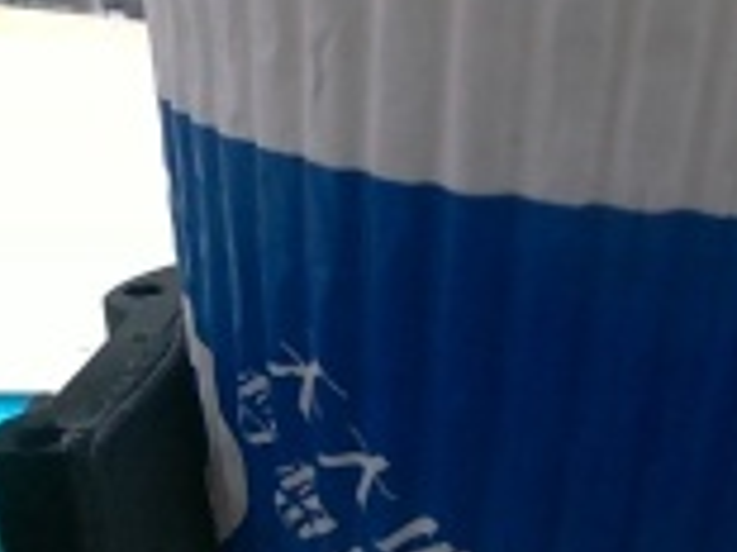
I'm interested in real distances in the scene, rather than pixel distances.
Prompt: How far from point (297, 49) is point (501, 463)?
Response: ~2.7 centimeters

Prompt: What's the camera depth reading for point (482, 107)?
Response: ~5.3 centimeters

Prompt: depth from camera for point (54, 444)
Response: ~7.3 centimeters

Prompt: Compute the depth of point (620, 544) in camera coordinates.
Response: ~6.1 centimeters

Prompt: What depth does the camera see point (306, 373) at?
Response: ~6.6 centimeters

